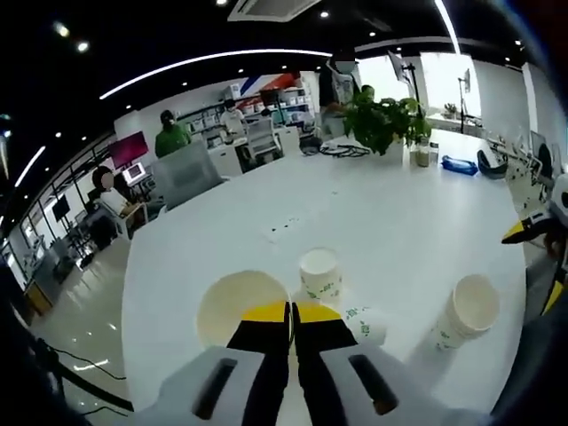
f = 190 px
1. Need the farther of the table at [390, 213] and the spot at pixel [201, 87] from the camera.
spot at pixel [201, 87]
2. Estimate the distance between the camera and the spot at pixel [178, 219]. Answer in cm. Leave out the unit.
68.1
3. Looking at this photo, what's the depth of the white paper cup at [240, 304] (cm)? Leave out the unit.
12.4
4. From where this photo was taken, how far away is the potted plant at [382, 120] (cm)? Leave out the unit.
54.8
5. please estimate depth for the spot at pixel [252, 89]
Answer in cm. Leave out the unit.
475.4
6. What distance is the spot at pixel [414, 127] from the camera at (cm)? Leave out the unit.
55.2
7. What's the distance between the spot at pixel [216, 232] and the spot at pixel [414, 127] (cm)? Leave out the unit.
79.7
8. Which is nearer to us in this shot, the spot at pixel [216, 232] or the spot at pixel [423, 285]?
spot at pixel [423, 285]
